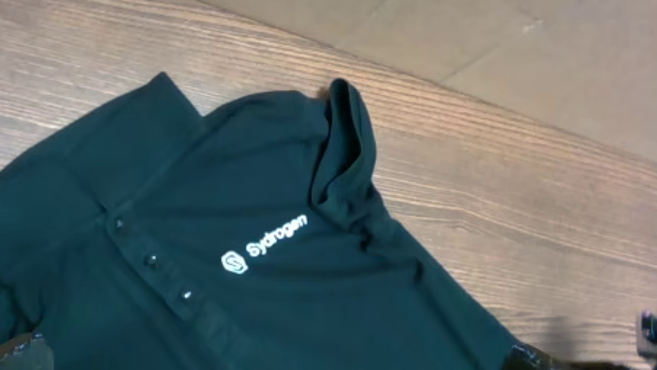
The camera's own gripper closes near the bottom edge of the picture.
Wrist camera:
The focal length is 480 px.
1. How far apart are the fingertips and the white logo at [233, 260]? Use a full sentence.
The separation between the fingertips and the white logo at [233, 260] measures 0.312 m.
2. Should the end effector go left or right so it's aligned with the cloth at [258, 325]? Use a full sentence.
Aligning the TCP with the cloth at [258, 325] requires a shift to the left.
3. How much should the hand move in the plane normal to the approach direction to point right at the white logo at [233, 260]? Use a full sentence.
The alignment correction needed for the white logo at [233, 260] in the end effector's frame is 0.038 m to the left and 0.156 m down.
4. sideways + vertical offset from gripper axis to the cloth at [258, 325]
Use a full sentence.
In the tool frame, pointing the fingers straight at the cloth at [258, 325] calls for a shift of 0.017 m to the left and 0.205 m down.
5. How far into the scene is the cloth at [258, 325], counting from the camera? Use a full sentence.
The distance from the camera to the cloth at [258, 325] is 0.401 m.
